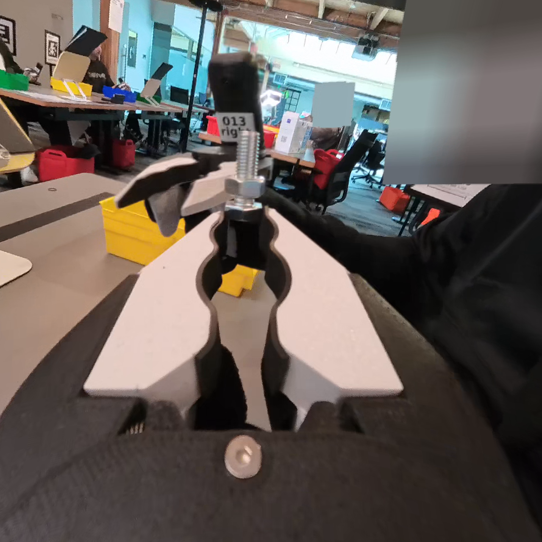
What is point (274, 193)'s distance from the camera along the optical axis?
331 mm

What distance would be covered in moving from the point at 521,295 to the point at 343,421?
0.279 metres

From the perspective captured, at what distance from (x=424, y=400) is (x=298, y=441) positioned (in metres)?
0.029

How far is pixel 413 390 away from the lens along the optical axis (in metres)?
0.068

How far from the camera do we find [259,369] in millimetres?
420

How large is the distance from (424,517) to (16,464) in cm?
6.5

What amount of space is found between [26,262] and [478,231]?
63.0 centimetres

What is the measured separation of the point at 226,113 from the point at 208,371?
0.275m

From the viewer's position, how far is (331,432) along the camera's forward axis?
5.7 centimetres

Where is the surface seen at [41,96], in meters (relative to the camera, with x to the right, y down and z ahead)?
(-1.649, -1.253, 1.934)

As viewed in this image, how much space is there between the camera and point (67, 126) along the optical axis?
8.585 ft

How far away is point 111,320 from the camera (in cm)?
7.7

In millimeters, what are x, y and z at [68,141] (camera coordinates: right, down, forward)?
(-1939, -1239, 2638)

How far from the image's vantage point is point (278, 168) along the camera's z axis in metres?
1.939

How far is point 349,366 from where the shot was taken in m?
0.071

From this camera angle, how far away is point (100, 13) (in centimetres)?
346.4

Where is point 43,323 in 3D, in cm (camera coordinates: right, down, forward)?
(-29.8, 6.6, 37.9)
